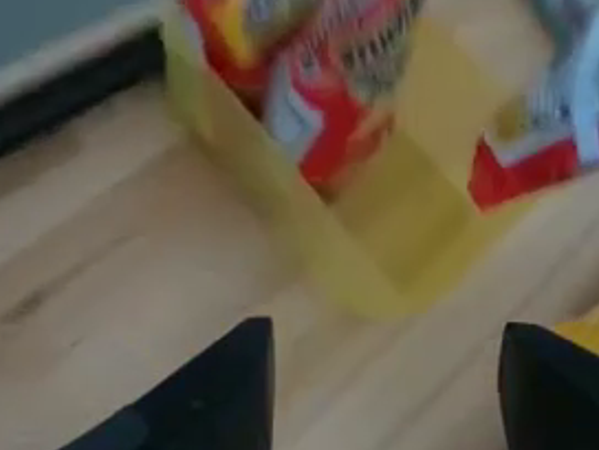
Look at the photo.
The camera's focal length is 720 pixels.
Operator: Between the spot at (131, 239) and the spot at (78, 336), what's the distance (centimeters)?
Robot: They're about 5.2 centimeters apart.
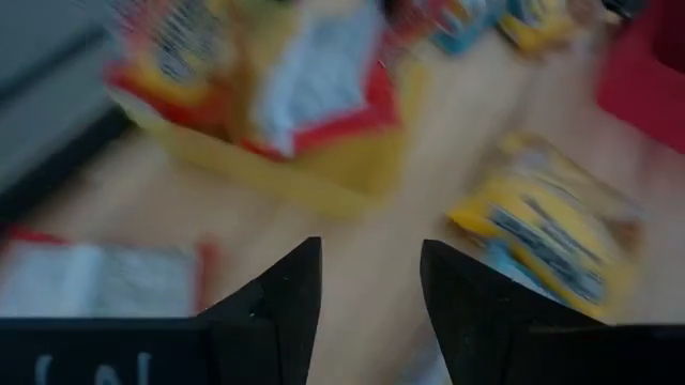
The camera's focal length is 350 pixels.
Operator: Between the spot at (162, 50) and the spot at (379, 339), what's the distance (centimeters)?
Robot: They're about 22.6 centimeters apart.
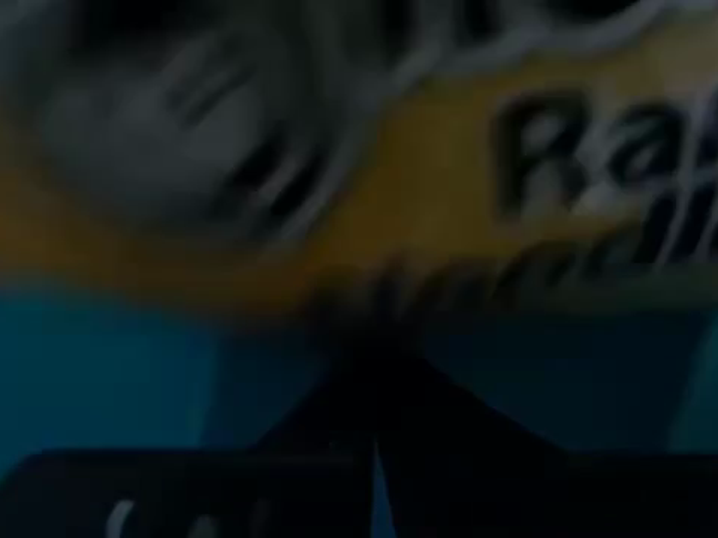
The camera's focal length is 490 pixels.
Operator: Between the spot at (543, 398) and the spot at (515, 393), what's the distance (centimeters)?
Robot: They're about 0.6 centimeters apart.
